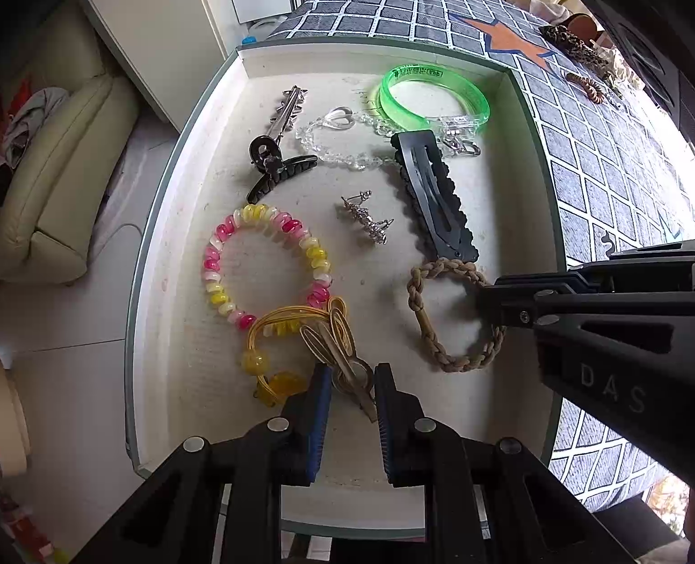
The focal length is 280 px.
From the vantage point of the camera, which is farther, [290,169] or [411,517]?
[290,169]

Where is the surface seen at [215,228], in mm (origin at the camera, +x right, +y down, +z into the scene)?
(-78, -33, 149)

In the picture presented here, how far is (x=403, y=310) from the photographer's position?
135 millimetres

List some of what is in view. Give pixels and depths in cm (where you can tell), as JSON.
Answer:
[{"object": "shallow cream tray", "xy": [179, 280], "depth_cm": 14.3}, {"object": "pink-yellow bead bracelet", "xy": [265, 262]}]

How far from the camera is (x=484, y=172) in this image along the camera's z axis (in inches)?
6.00

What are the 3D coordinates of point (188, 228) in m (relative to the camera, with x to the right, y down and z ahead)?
(-0.098, -0.034, 0.149)

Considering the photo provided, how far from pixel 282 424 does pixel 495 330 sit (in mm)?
113

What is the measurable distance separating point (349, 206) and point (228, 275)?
0.245ft

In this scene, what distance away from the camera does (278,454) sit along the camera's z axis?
0.07m

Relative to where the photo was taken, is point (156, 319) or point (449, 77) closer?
point (156, 319)

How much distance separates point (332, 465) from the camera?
121 mm

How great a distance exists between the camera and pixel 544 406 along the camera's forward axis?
102mm

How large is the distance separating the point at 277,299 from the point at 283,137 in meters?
0.10

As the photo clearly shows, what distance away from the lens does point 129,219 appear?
770 mm

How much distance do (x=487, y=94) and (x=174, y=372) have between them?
0.30m

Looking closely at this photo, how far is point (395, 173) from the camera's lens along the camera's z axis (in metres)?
0.15

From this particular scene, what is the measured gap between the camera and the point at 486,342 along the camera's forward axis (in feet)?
0.43

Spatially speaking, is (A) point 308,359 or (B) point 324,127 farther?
(B) point 324,127
